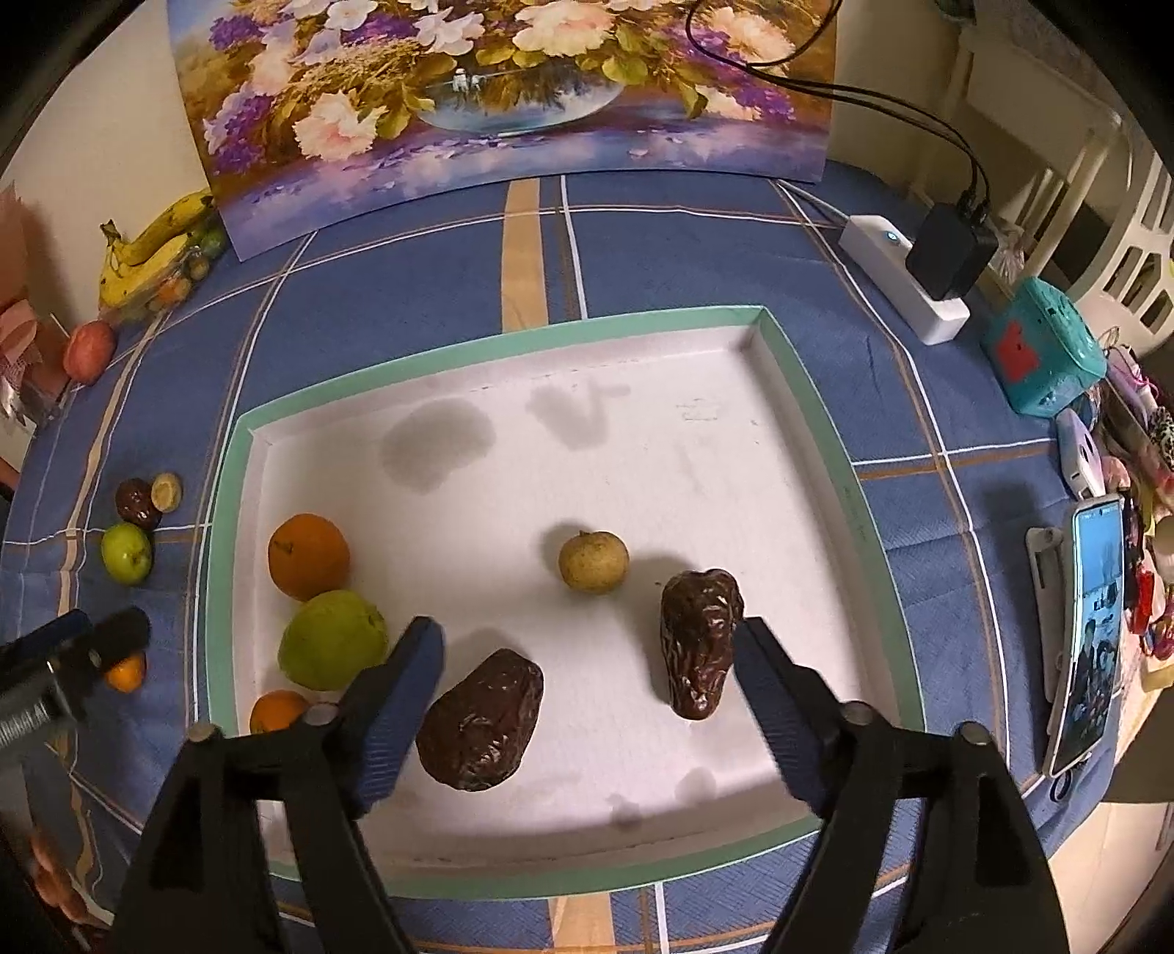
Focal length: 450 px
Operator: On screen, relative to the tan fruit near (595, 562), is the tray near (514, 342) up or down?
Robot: Up
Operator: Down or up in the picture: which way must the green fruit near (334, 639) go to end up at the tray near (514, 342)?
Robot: Up
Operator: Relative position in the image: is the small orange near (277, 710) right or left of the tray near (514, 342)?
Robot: Left
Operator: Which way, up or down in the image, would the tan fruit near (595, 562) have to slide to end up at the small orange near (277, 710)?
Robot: Down
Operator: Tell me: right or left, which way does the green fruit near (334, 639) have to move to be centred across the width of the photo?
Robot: Right
